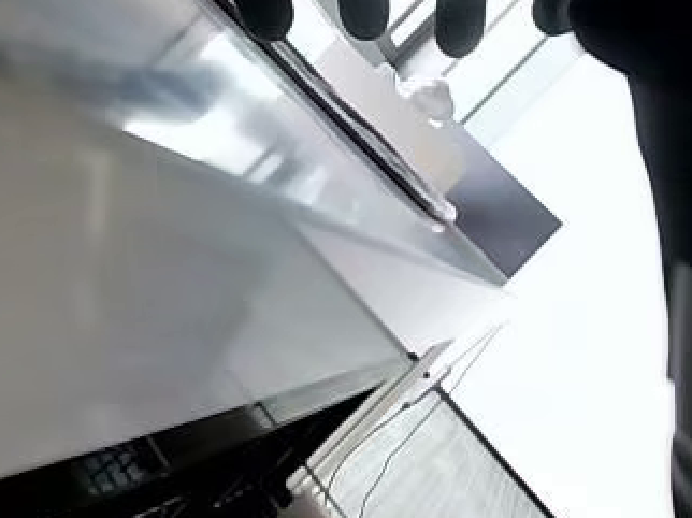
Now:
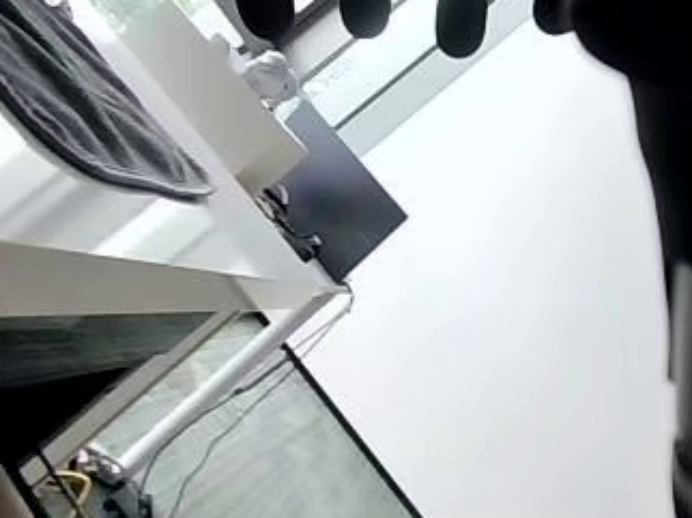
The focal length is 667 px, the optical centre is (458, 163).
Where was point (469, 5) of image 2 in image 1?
on the gripper
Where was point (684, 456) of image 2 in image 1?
on the gripper
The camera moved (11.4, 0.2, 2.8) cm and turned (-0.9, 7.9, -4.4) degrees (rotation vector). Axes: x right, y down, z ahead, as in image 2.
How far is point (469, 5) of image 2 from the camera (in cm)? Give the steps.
Match in image 1: it moves with the camera, so can't triangulate
Depth ≈ 17.6 cm
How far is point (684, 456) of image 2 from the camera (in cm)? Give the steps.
Match in image 1: it moves with the camera, so can't triangulate
Depth ≈ 8.3 cm
